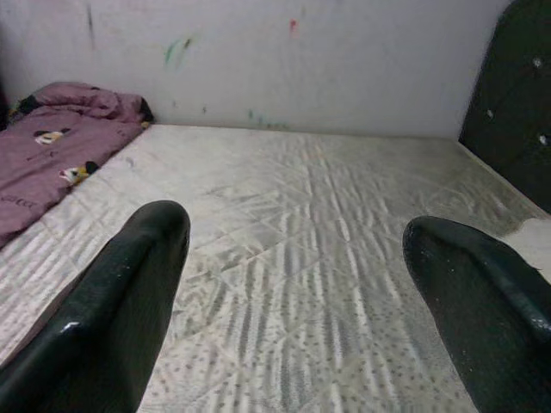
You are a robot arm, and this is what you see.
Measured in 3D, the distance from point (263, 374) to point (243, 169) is 678 millimetres.
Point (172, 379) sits 491 millimetres from the camera.
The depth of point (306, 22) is 1212 millimetres.
